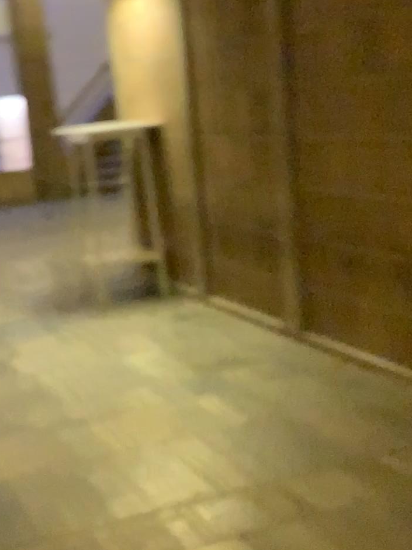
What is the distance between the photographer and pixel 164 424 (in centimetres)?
400

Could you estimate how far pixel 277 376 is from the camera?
448 cm

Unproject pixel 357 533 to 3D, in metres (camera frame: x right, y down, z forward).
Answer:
(0.46, 0.79, 2.89)

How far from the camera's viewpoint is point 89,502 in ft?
10.8

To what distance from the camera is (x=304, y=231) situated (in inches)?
186

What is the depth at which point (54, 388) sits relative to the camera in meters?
4.61

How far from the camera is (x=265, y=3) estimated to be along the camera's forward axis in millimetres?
4590

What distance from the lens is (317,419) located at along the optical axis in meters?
3.86

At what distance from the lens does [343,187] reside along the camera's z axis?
4.44 m

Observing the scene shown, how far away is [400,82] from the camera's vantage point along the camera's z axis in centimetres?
394
